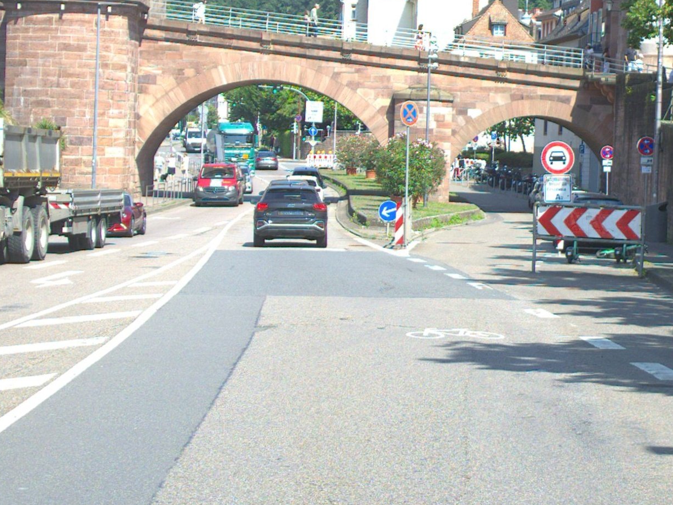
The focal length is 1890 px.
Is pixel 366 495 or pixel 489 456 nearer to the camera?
pixel 366 495

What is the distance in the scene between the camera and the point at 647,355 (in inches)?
640

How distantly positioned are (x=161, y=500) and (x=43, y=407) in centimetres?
356

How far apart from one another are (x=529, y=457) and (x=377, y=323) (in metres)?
9.28

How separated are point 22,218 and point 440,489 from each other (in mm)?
25400

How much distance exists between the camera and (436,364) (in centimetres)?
1544

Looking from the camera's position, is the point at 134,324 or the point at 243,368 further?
the point at 134,324

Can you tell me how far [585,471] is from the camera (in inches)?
387

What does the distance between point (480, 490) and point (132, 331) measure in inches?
374

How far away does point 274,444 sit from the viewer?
1072 cm

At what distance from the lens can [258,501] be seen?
895 cm

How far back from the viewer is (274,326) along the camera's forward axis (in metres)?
19.2

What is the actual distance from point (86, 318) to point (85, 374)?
5515mm

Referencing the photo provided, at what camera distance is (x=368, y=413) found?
39.9 feet

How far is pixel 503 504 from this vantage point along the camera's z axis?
29.0 ft

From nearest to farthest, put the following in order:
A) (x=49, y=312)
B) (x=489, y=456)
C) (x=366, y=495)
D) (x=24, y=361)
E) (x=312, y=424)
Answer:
(x=366, y=495)
(x=489, y=456)
(x=312, y=424)
(x=24, y=361)
(x=49, y=312)

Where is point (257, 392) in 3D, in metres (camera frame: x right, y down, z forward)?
(-0.56, 0.97, 13.27)

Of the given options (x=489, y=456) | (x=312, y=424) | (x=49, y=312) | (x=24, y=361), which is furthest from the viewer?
(x=49, y=312)

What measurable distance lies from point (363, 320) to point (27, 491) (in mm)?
11024

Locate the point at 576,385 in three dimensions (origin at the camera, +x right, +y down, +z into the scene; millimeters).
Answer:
(1779, 979, 13988)

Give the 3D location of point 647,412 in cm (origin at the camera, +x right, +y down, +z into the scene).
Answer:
(201, 103, 1214)

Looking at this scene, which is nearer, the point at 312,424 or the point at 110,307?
the point at 312,424

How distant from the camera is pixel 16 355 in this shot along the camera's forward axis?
1585 centimetres
